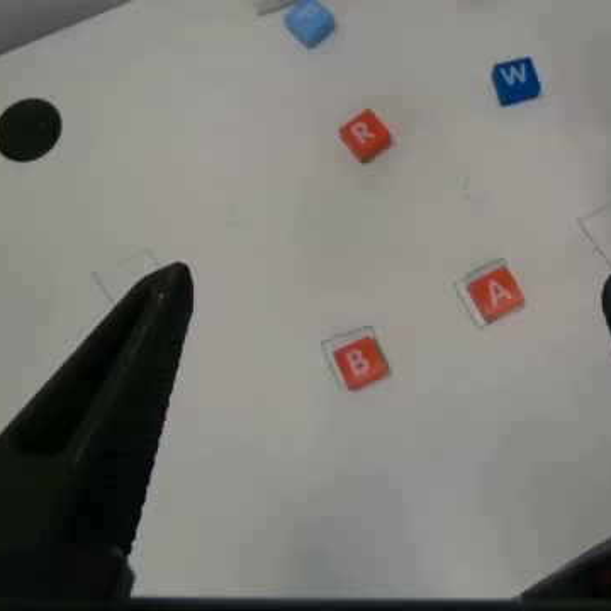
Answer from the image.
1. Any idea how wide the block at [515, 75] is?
3.3 cm
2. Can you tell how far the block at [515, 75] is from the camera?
42.9 cm
